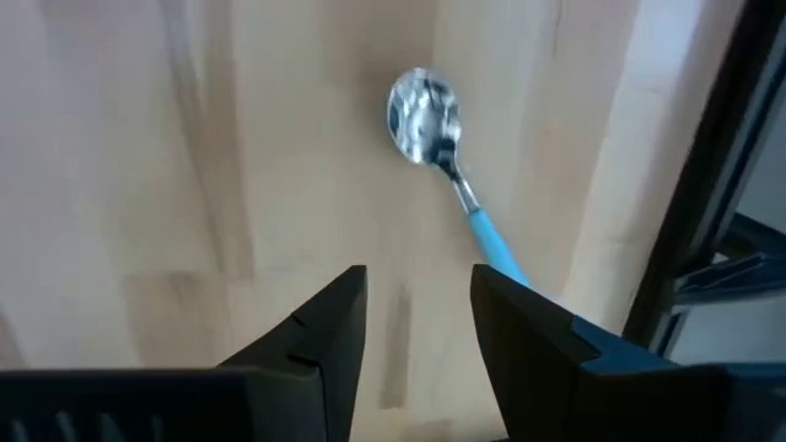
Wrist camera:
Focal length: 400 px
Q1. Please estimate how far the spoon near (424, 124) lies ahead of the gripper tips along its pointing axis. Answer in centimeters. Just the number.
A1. 7.3

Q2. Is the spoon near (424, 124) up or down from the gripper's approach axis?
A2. up

